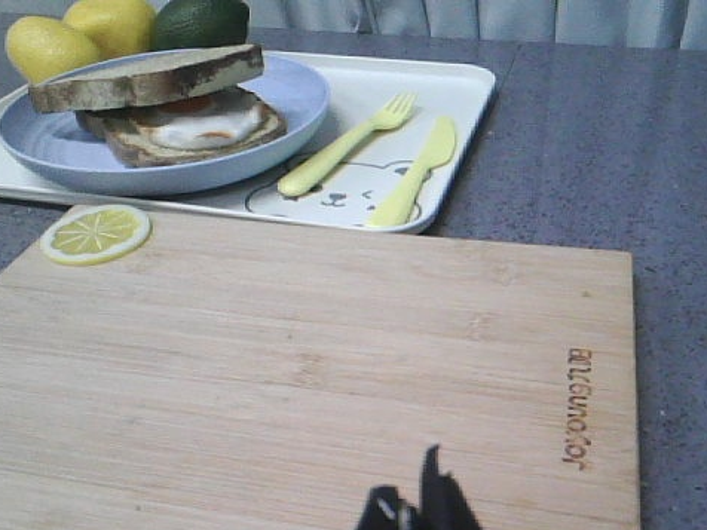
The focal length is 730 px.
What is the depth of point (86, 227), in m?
0.412
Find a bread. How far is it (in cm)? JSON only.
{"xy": [147, 80], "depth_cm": 44.2}
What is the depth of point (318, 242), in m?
0.402
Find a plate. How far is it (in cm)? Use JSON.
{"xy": [48, 144], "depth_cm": 50.8}
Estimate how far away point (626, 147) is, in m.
0.519
